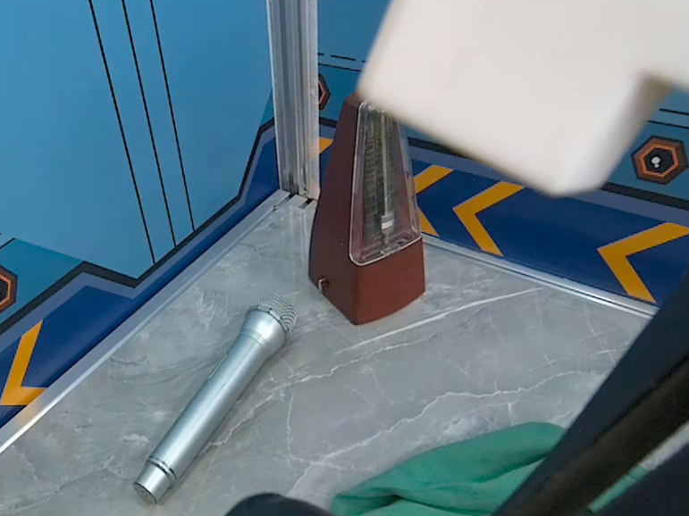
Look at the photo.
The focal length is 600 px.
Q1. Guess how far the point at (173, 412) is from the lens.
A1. 0.543m

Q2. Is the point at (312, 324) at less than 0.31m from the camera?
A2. No

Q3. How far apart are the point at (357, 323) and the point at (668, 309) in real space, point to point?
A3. 0.520m

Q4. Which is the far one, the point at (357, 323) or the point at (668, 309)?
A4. The point at (357, 323)

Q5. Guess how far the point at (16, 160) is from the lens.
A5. 0.505m

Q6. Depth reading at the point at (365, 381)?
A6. 0.582m

